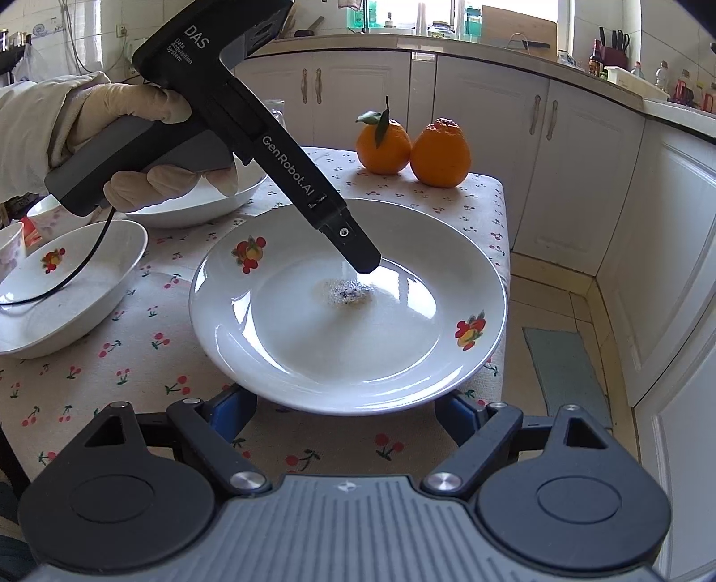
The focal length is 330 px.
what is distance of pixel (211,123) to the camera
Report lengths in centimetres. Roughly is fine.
13 centimetres

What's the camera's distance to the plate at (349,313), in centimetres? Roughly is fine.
18 centimetres

